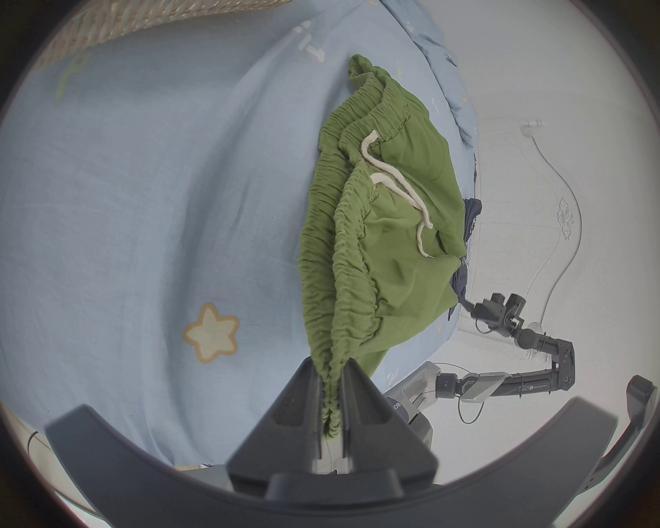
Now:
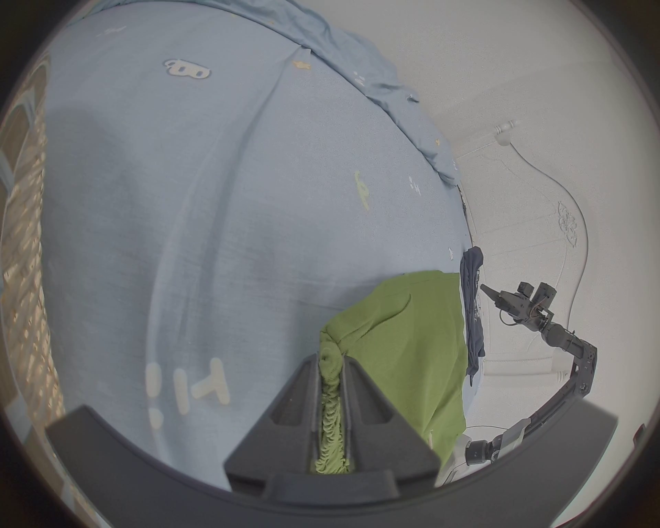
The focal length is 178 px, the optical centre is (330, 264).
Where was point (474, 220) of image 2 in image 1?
[481, 189]
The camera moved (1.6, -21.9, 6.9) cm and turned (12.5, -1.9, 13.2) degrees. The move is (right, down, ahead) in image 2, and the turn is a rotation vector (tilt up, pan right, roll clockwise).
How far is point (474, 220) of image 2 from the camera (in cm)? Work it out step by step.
In image 1: (481, 189)
Lens distortion: too large to triangulate
Depth ≈ 82.2 cm
